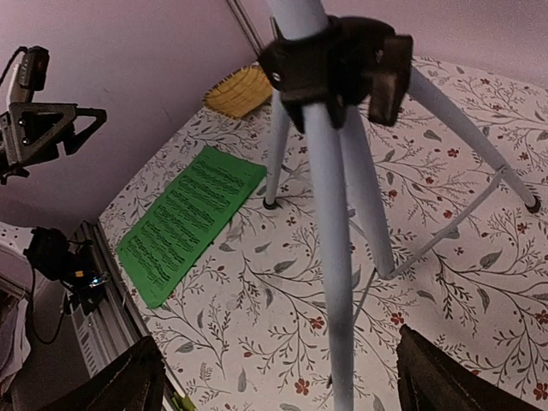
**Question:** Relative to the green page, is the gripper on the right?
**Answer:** Yes

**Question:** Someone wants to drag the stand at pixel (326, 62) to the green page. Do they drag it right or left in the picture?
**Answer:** left

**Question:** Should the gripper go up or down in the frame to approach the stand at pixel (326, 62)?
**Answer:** up

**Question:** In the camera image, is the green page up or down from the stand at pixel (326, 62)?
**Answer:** down

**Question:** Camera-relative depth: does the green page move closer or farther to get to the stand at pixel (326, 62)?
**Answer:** closer

